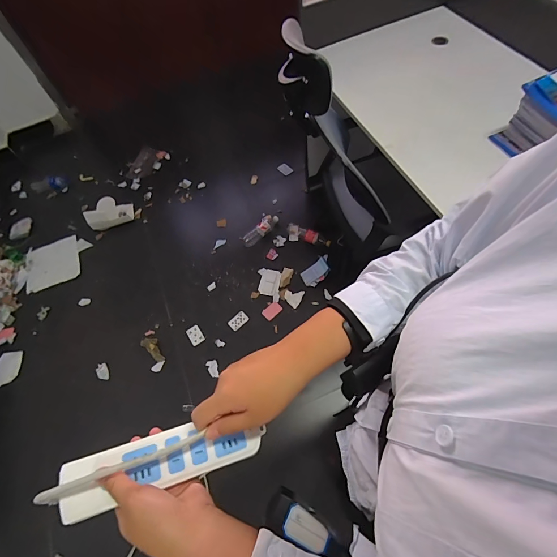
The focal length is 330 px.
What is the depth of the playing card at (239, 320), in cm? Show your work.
Opposite edges: (230, 328), (246, 314)
Actual size ≈ 9.2 cm
Apparent size = √((246 − 230)² + (328 − 314)²) = 21 px
Distance from the camera = focal length × actual size / apparent size = 330 × 9.2 / 21 = 144.6 cm
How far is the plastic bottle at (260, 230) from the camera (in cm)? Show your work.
Opposite edges: (245, 246), (277, 216)
Actual size ≈ 22.0 cm
Apparent size = √((277 − 245)² + (246 − 216)²) = 44 px
Distance from the camera = focal length × actual size / apparent size = 330 × 22.0 / 44 = 165.0 cm
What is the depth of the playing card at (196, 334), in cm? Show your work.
Opposite edges: (190, 327), (200, 344)
Actual size ≈ 8.5 cm
Apparent size = √((200 − 190)² + (344 − 327)²) = 20 px
Distance from the camera = focal length × actual size / apparent size = 330 × 8.5 / 20 = 140.2 cm
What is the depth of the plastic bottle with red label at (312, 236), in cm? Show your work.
Opposite edges: (287, 230), (330, 244)
Actual size ≈ 22.1 cm
Apparent size = √((330 − 287)² + (244 − 230)²) = 45 px
Distance from the camera = focal length × actual size / apparent size = 330 × 22.1 / 45 = 162.1 cm
